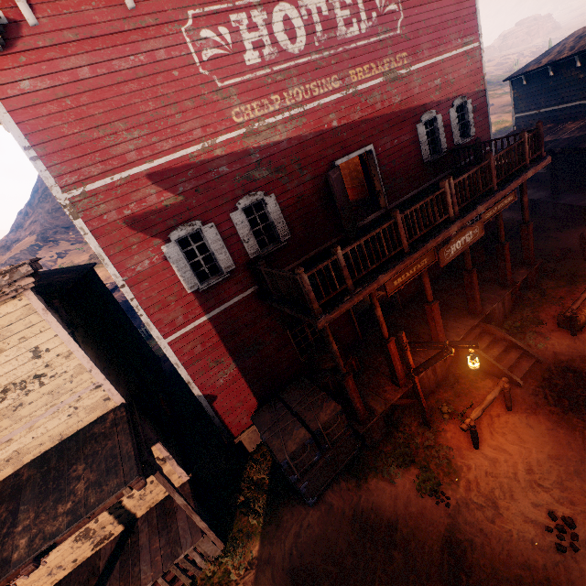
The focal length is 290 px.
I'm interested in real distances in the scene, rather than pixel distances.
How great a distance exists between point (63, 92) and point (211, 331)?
6.23 m

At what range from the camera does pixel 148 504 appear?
27.2ft

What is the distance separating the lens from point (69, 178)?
6301 mm

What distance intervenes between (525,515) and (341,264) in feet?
20.8

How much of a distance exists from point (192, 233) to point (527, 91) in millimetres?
20627

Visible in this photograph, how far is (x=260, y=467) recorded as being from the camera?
9219mm

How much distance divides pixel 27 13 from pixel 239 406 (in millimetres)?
10181

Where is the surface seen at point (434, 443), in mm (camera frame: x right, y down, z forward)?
(3800, 4046, 7871)

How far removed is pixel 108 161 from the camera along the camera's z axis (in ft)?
21.6

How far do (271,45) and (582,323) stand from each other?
12.3m

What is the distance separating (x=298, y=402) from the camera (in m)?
8.55

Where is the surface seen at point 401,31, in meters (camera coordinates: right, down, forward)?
(3.65, -8.80, 9.86)

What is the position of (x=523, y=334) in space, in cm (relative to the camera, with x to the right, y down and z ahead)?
(777, 141, 988)

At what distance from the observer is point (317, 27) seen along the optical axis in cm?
841

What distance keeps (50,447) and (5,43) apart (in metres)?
8.44

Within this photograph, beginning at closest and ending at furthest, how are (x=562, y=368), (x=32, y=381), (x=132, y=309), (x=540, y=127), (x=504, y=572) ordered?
(x=504, y=572), (x=32, y=381), (x=562, y=368), (x=540, y=127), (x=132, y=309)

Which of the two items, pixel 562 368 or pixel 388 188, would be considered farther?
pixel 388 188

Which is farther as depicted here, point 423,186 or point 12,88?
point 423,186

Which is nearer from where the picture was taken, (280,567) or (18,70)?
(18,70)

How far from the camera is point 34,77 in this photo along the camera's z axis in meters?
5.78

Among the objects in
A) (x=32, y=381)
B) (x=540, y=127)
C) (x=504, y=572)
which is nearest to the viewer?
(x=504, y=572)

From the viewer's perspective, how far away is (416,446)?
8000 mm

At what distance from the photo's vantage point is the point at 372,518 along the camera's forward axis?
6930 mm
